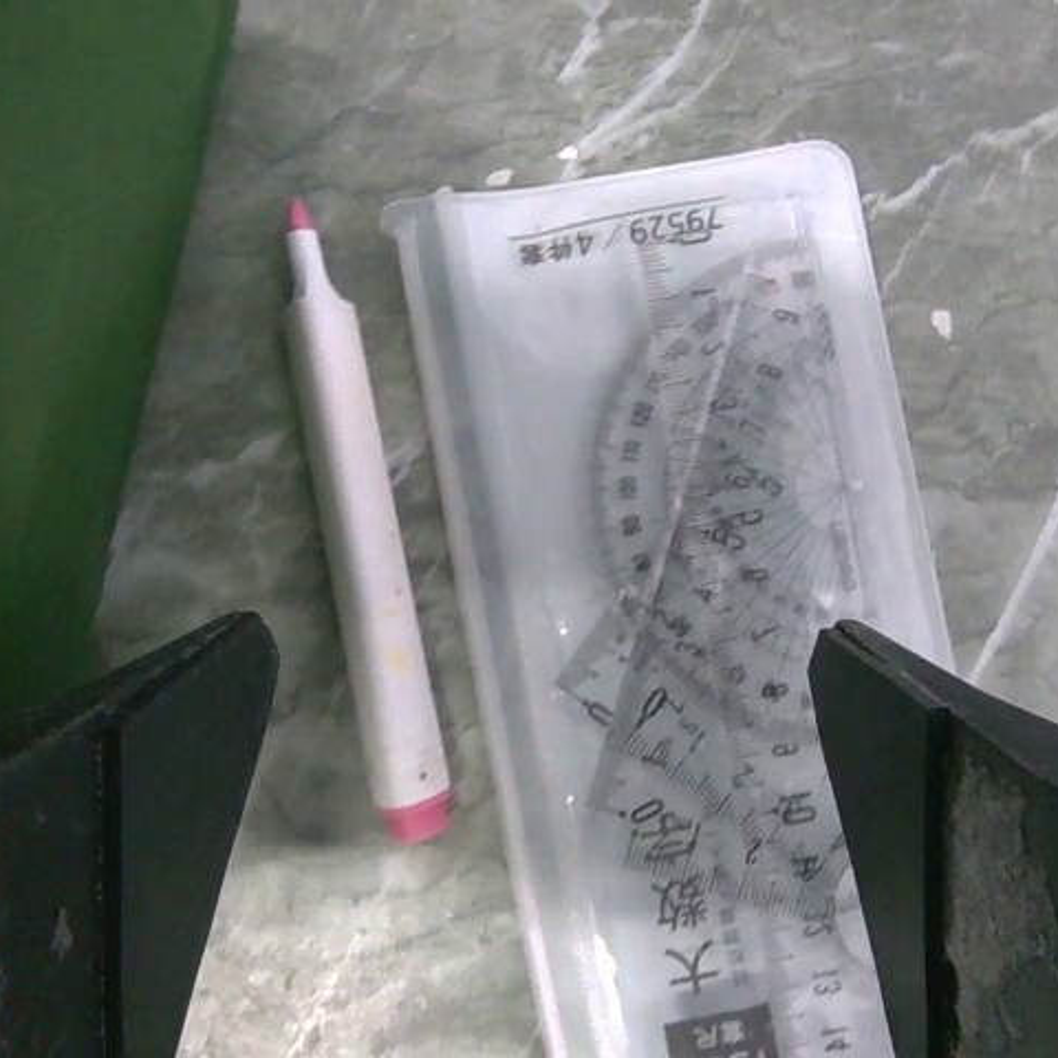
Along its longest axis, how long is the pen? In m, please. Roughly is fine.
0.11 metres
